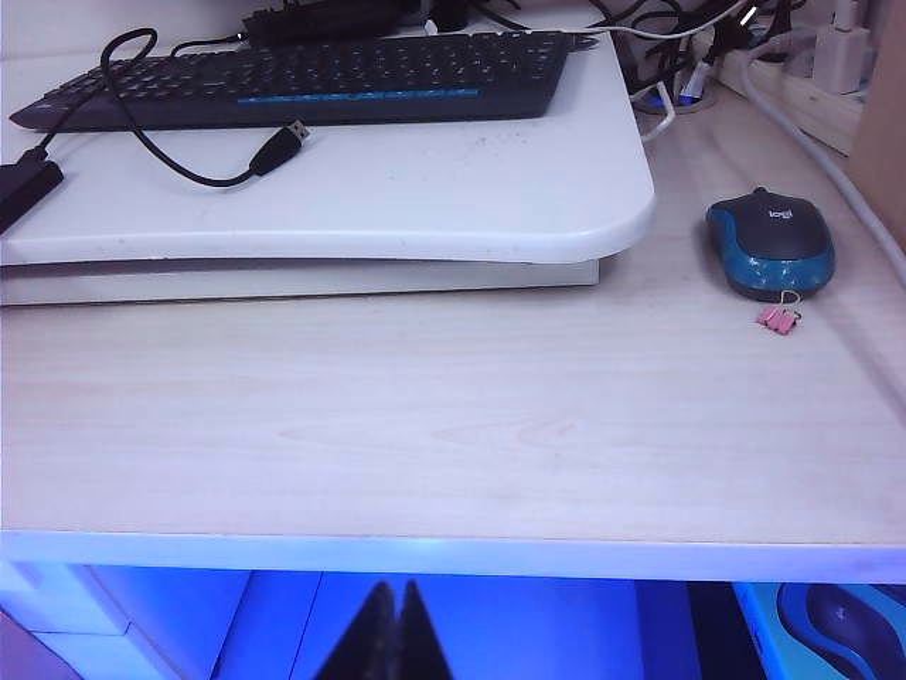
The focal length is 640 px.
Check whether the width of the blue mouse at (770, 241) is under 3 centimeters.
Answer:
No.
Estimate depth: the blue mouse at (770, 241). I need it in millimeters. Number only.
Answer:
341
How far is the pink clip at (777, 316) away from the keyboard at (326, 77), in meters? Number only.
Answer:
0.356
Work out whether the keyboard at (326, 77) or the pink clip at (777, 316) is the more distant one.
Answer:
keyboard
